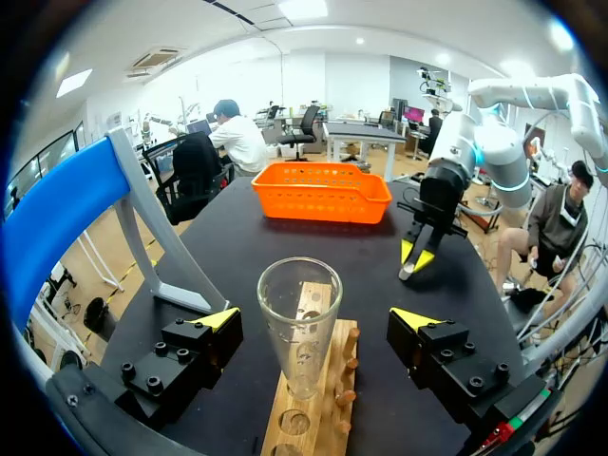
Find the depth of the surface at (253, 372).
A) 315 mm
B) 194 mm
B
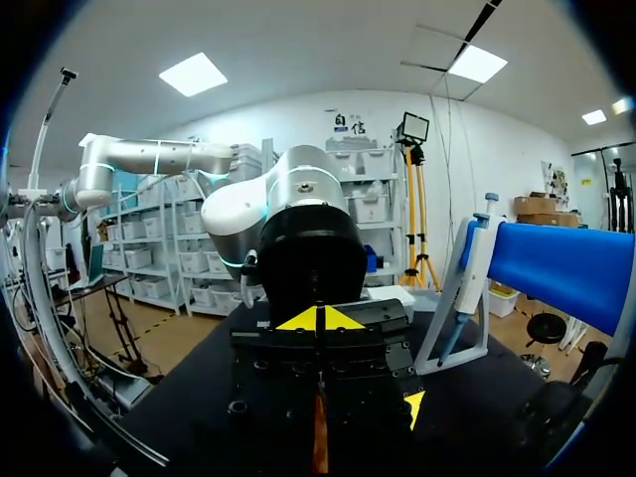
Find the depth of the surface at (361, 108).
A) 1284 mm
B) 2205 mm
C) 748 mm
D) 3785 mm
B
